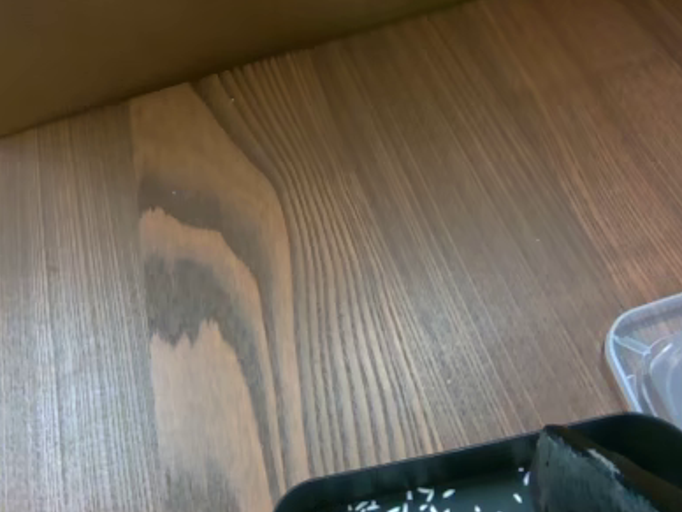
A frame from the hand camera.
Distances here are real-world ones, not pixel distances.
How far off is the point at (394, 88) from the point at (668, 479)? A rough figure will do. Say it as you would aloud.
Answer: twenty-nine centimetres
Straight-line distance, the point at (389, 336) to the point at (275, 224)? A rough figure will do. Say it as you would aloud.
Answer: eleven centimetres
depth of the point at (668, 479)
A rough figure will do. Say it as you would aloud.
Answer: twenty-seven centimetres
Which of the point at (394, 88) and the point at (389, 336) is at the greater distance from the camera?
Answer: the point at (394, 88)
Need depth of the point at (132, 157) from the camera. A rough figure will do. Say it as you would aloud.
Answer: forty-one centimetres
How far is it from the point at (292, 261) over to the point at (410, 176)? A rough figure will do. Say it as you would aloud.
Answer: ten centimetres
